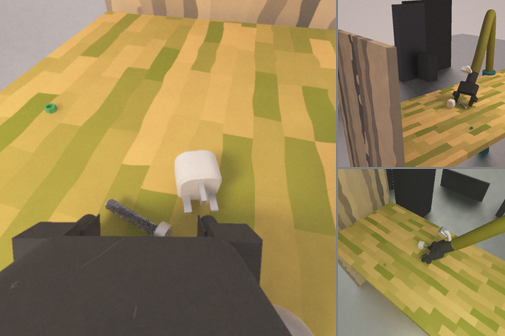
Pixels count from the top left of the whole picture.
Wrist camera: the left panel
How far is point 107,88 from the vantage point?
288mm

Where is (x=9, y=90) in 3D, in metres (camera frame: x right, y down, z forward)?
(-0.233, -0.113, 0.290)

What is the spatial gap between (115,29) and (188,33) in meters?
0.155

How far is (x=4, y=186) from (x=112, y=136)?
0.378 feet

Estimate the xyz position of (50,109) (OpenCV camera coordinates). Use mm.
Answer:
(-150, -75, 252)

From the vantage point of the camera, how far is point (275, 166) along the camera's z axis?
198mm

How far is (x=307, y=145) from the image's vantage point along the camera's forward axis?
0.700ft

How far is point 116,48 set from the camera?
0.365m

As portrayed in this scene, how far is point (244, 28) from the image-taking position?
0.409 meters

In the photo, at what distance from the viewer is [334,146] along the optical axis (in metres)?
0.212

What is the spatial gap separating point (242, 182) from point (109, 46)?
35.4 cm

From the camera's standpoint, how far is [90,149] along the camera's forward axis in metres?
0.219

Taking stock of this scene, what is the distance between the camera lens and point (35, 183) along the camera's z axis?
0.194m

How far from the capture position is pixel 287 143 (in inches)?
8.48

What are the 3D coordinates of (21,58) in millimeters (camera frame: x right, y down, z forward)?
(-1303, -975, 1759)
